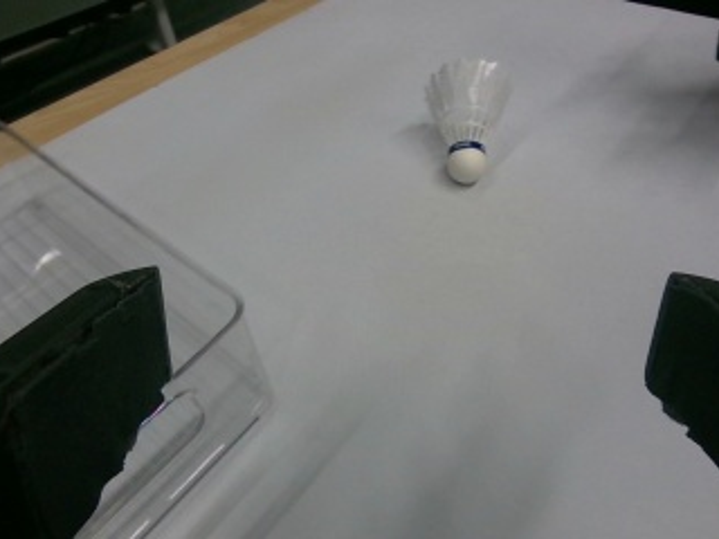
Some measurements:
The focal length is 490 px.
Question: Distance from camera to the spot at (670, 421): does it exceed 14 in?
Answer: no

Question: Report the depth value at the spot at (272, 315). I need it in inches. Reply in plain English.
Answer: The estimated depth of the spot at (272, 315) from the camera is 10.7 in.

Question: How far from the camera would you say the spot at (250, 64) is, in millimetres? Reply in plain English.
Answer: Along the camera's viewing axis, the spot at (250, 64) is 448 mm out.

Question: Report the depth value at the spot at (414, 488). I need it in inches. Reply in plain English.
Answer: From the lens, the spot at (414, 488) is about 8.3 in away.

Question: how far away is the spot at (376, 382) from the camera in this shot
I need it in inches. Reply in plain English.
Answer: The depth of the spot at (376, 382) is 9.6 in.

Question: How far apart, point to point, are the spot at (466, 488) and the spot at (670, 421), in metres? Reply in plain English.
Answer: The Euclidean distance from the spot at (466, 488) to the spot at (670, 421) measures 0.103 m.

